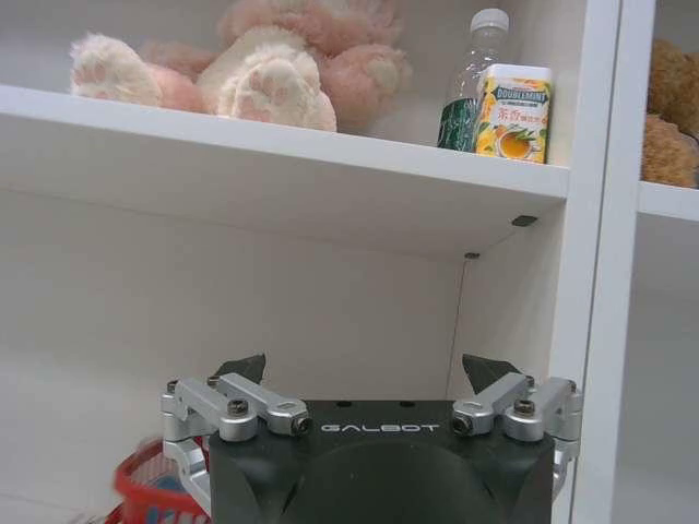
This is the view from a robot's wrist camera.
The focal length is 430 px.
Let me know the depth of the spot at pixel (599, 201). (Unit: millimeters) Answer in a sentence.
From the viewpoint of this photo, the spot at pixel (599, 201) is 231 millimeters away.
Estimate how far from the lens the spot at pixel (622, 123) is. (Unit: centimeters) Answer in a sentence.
The distance from the camera to the spot at pixel (622, 123) is 23.7 centimeters.
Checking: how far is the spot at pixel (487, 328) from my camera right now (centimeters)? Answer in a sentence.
The spot at pixel (487, 328) lies at roughly 34.0 centimeters from the camera.
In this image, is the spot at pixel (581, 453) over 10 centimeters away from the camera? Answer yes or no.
Yes.
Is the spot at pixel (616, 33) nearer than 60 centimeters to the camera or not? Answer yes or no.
Yes.
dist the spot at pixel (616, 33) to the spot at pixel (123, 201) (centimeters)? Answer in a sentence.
Taking depth into account, the spot at pixel (616, 33) and the spot at pixel (123, 201) are 44.0 centimeters apart.
